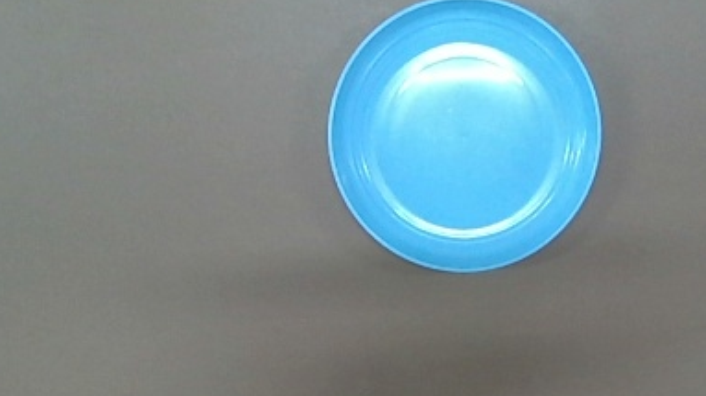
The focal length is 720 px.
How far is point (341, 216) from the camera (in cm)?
55.5
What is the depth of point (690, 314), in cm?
57.1
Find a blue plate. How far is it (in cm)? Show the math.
Pixel: (463, 144)
Edges: (329, 134), (600, 134)
Size in pixels = 600 - 329 = 271 px
Real size ≈ 19.7 cm
Distance = focal length * real size / size in pixels = 720 * 19.7 / 271 = 52.3 cm
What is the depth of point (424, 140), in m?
0.534
